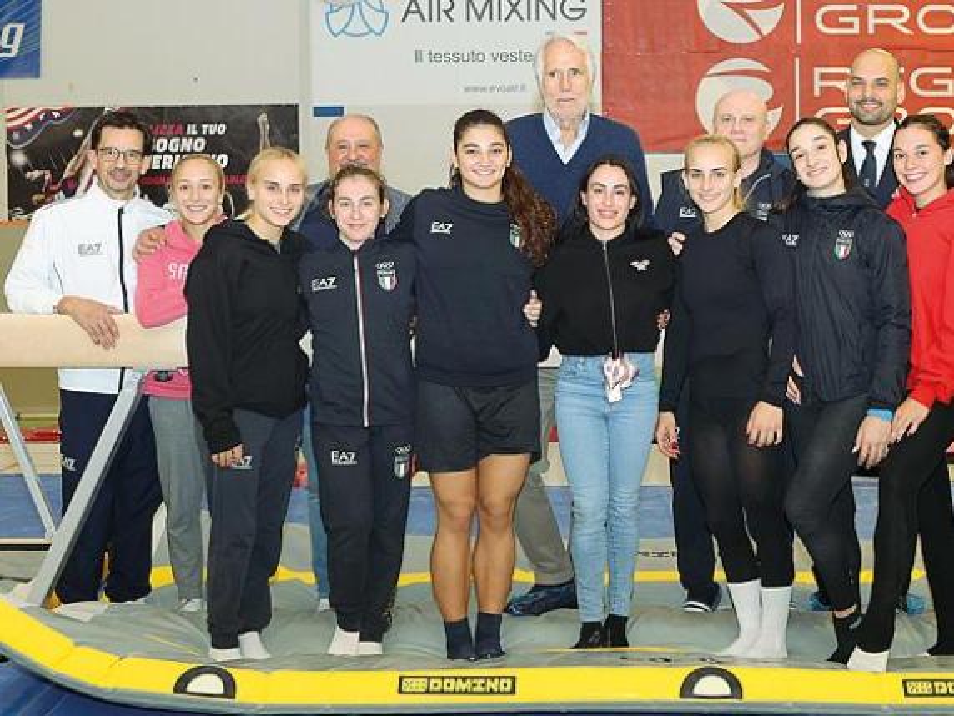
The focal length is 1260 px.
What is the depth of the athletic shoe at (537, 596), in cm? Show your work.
Edges: (508, 603), (576, 597)
True span parallel to the image plane ≈ 25.3 cm
Span in the image = √((576 − 508)² + (603 − 597)²) = 68 px
Depth = focal length × true span / span in the image = 1260 × 25.3 / 68 = 468.8 cm
